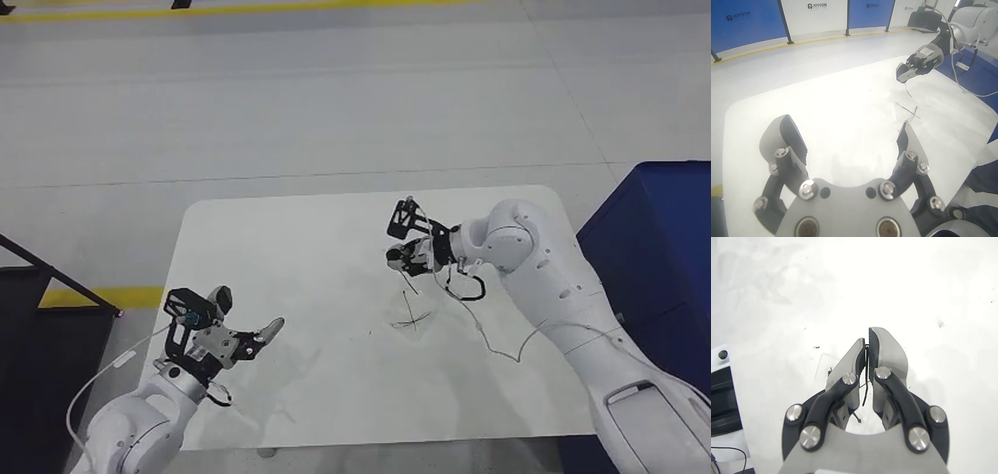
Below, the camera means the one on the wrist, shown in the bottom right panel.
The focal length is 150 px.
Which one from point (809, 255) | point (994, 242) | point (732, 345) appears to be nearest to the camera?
point (994, 242)

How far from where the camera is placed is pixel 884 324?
0.753 feet

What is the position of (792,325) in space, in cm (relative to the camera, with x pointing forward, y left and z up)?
(28.0, 11.4, 5.7)

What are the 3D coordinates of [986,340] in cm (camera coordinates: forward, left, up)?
(18.6, -18.5, 2.0)

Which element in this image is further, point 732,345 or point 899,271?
point 732,345

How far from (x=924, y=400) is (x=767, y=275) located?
0.381 metres

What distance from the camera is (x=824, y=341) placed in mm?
260

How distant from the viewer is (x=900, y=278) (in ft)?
0.723

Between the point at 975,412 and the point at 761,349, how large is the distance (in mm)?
375

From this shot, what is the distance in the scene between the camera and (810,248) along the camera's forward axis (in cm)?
27.0

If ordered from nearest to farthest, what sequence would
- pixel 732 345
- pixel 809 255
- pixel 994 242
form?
pixel 994 242 → pixel 809 255 → pixel 732 345

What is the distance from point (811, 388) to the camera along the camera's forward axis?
267mm

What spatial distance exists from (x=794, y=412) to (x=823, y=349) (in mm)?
192

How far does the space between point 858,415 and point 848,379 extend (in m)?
0.177

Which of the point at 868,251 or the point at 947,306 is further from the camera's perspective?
the point at 868,251

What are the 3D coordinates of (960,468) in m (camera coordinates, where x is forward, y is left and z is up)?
(0.200, -0.146, -0.156)

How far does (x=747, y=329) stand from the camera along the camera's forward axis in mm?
314

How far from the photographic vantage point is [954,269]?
196 mm

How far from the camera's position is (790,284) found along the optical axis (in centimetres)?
28.2

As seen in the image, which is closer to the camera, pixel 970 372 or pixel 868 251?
pixel 970 372

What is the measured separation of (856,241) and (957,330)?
0.753 feet

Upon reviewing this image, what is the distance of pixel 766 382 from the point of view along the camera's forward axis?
29.7cm

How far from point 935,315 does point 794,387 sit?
0.867 feet
